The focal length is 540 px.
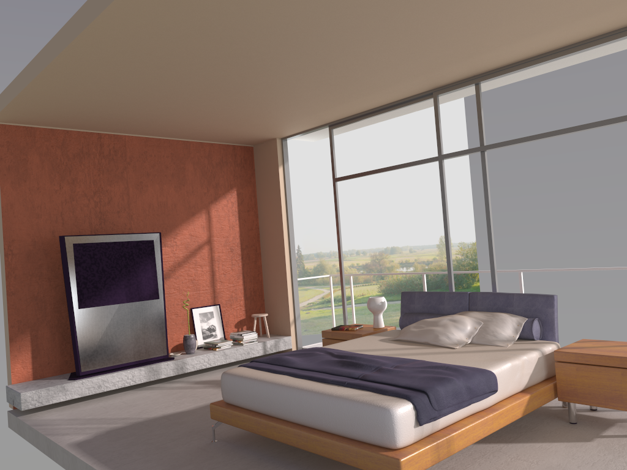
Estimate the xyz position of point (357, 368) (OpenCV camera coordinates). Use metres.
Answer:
(0.32, 0.96, 3.91)

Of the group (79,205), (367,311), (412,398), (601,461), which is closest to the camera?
(412,398)

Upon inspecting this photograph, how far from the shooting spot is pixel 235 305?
7.92m

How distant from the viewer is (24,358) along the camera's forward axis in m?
6.02

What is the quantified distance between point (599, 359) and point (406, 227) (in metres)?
21.3

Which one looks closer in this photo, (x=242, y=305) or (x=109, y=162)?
(x=109, y=162)

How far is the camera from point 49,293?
20.5ft

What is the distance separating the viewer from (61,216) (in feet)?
21.0

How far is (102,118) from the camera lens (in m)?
6.17

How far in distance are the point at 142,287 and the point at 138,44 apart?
3240 mm

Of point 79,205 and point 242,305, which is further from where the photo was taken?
point 242,305

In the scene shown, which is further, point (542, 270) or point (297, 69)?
point (542, 270)

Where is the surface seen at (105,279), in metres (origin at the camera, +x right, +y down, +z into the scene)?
(-2.40, 0.51, 6.26)

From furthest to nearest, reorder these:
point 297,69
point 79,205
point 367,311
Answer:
point 367,311
point 79,205
point 297,69

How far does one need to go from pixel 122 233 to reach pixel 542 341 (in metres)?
4.99

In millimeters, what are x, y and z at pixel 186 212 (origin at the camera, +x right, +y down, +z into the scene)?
(-1754, -308, 7494)

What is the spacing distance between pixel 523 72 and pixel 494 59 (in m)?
0.69

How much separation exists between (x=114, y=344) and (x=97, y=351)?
21 centimetres

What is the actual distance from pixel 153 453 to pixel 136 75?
3205mm

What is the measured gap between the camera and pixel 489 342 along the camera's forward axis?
4.59 meters

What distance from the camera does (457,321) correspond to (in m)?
4.85

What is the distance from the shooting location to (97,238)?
6.26 metres

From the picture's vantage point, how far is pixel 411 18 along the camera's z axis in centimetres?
406
